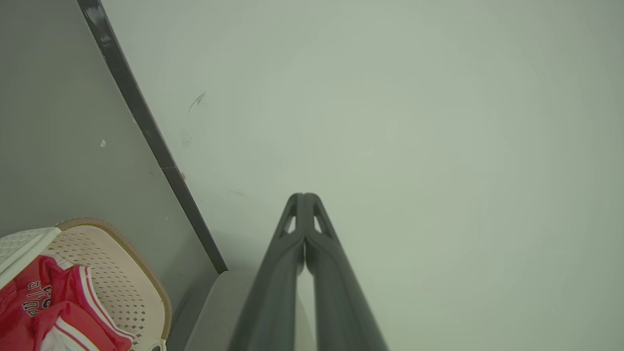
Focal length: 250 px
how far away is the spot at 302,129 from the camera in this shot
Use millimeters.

533 mm

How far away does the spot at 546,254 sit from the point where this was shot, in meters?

0.631 m

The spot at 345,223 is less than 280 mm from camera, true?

no

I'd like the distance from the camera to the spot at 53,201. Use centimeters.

37.2 cm

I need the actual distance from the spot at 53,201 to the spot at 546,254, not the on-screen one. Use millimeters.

1063 mm

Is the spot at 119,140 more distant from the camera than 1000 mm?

no

